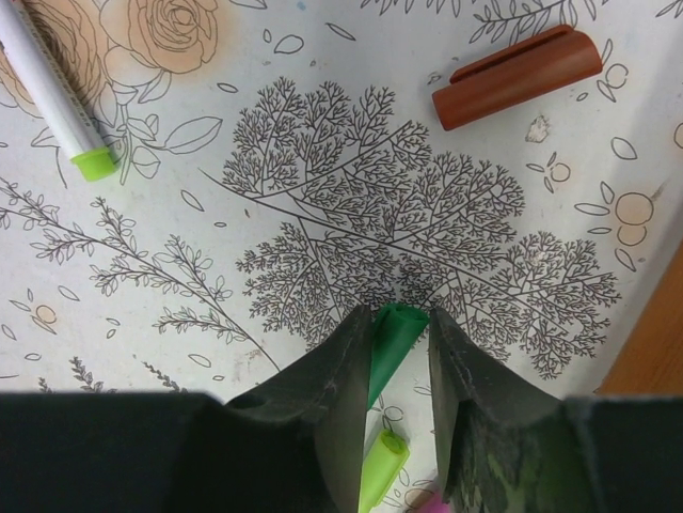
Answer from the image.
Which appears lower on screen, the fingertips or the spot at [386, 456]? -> The spot at [386, 456].
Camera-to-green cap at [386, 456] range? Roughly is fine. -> 6 in.
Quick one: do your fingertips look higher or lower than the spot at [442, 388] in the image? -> Higher.
